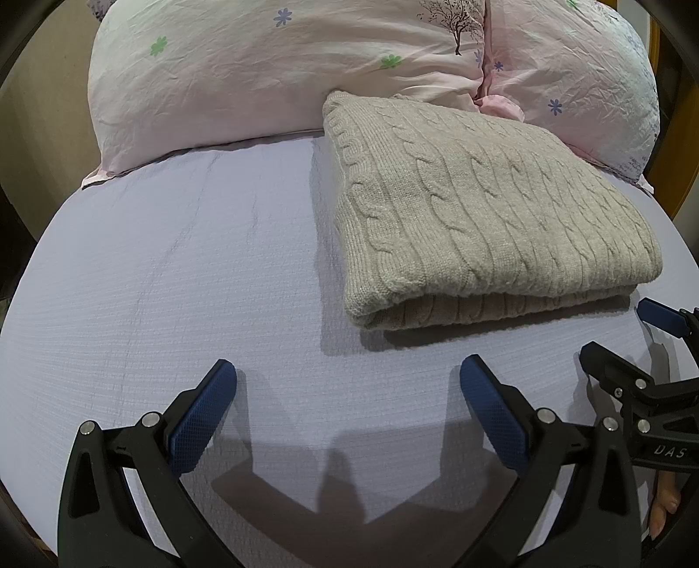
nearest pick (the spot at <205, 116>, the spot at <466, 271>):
The spot at <466, 271>.
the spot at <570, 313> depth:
12.2 centimetres.
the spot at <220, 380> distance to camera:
9.3 centimetres.
